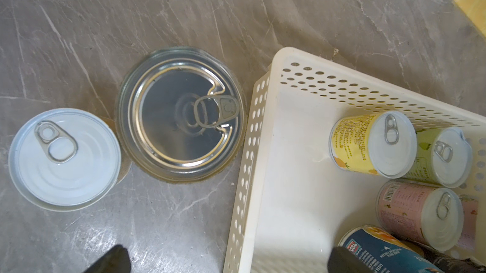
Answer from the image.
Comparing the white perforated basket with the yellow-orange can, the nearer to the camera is the yellow-orange can.
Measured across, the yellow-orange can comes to 7 centimetres.
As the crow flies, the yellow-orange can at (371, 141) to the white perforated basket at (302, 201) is 11 centimetres.
